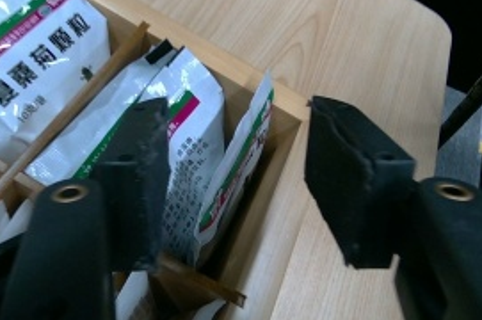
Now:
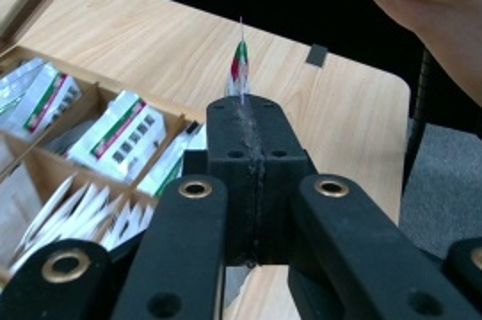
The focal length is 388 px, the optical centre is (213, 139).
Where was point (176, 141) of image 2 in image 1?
[126, 73]
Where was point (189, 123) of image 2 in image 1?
[155, 42]
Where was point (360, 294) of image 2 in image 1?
on the gripper
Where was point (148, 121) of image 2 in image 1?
[75, 27]
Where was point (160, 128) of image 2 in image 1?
[100, 44]
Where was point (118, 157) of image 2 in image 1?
[1, 92]
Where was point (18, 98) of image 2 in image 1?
out of view
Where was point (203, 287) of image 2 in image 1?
on the gripper
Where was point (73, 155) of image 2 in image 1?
out of view
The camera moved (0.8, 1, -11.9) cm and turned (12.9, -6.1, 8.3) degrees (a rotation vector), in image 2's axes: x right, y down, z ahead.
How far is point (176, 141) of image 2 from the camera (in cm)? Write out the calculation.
Match in image 1: (126, 73)
Lens distortion: small
With the camera's turn undone = (126, 73) rotated by (-12.9, 6.1, -8.3) degrees = (167, 171)
Parallax in y = 171 - 141 = 30 px
Pixels from centre = 171 - 139 = 32 px
Depth = (focal length * move down - pixels from centre * move ahead) / parallax = (388 * 1 - 32 * (-11.9)) / 30 = (388 - (-380.8)) / 30 = 768.8 / 30 = 25.6 cm
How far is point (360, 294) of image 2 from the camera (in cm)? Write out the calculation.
Match in image 1: it moves with the camera, so can't triangulate
Depth by eye ~ 5.5 cm
